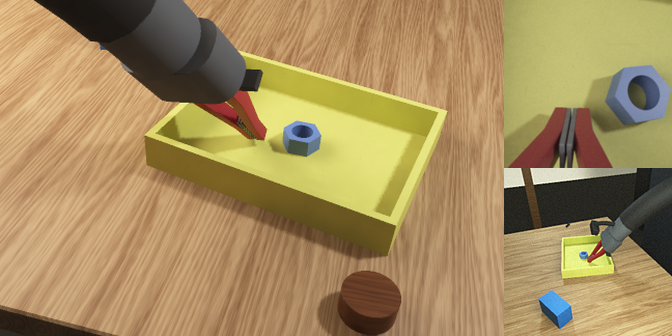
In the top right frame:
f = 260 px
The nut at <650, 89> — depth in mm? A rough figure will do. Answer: 162 mm
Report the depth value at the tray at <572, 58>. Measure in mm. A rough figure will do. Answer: 162 mm
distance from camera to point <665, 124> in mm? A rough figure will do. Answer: 169 mm
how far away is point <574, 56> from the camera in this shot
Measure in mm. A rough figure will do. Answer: 162 mm
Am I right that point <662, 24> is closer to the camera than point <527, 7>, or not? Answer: no
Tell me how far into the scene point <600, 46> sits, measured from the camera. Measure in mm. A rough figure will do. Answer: 169 mm
